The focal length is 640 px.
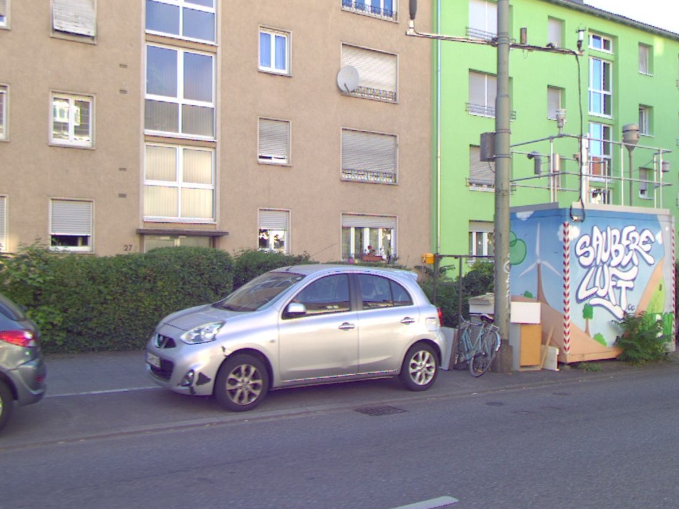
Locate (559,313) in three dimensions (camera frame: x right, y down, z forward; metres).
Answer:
(3.38, 0.88, 10.05)

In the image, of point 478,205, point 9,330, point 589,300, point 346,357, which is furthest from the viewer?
point 478,205

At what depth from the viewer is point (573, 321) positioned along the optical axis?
10150 millimetres

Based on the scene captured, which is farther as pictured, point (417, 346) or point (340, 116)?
point (340, 116)

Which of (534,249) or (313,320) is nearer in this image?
(313,320)

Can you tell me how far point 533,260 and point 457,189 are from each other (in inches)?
542

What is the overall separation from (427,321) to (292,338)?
2.02m

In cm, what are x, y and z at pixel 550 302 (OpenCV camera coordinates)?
(329, 72, 1019)

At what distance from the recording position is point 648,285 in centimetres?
1120

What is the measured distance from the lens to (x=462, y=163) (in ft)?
79.1

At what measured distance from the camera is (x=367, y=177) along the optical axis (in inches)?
866

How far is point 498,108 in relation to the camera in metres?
9.61

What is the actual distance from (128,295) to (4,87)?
8.99m

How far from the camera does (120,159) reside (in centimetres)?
1755

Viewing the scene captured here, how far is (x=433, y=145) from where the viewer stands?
23.3m

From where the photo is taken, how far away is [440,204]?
23.5 metres

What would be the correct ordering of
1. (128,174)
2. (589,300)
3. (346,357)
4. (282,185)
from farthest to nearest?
1. (282,185)
2. (128,174)
3. (589,300)
4. (346,357)

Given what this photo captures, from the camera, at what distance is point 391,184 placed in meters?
22.6

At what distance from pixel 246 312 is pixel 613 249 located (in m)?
6.69

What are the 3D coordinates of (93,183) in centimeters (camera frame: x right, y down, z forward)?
(-668, -186, 1717)

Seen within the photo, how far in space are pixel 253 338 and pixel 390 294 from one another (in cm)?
277

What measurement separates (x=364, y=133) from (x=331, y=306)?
15.3m

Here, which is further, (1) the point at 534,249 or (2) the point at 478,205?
(2) the point at 478,205
